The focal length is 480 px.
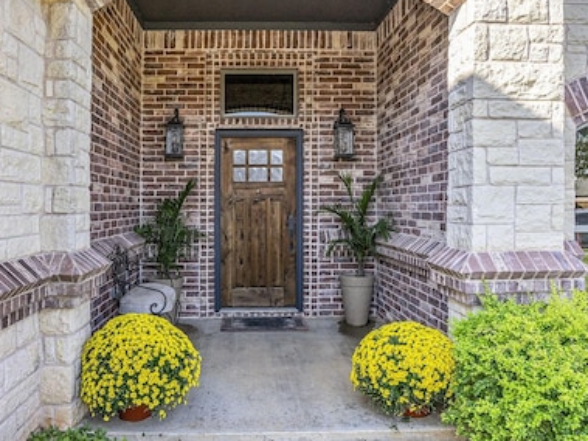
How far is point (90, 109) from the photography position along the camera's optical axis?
10.7 feet

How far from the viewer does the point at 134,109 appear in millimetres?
4879

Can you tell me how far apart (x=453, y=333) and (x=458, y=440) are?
0.66 meters

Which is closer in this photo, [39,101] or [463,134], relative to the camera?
[39,101]

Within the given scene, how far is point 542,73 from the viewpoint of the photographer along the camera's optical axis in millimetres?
3140

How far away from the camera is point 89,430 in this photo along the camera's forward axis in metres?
2.78

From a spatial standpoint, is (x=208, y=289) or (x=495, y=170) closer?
(x=495, y=170)

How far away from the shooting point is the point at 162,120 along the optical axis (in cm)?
525

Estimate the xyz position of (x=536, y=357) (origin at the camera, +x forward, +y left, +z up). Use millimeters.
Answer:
(2517, -1164, -659)

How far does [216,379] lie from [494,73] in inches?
112

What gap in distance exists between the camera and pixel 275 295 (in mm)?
5636

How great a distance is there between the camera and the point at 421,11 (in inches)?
164

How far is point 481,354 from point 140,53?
438 centimetres

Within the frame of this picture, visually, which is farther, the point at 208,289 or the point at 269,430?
the point at 208,289

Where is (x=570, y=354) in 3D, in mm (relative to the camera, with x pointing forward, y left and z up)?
(2517, -1321, -639)

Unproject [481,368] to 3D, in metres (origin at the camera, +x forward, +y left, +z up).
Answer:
(2.67, -0.96, -0.76)

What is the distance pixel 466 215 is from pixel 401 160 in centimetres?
161

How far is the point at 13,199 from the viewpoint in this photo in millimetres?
2405

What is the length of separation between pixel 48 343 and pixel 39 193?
89cm

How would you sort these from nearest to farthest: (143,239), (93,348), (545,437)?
(545,437) → (93,348) → (143,239)

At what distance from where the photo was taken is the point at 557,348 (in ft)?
8.37

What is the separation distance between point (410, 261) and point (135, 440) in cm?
250

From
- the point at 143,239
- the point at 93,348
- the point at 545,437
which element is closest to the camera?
the point at 545,437
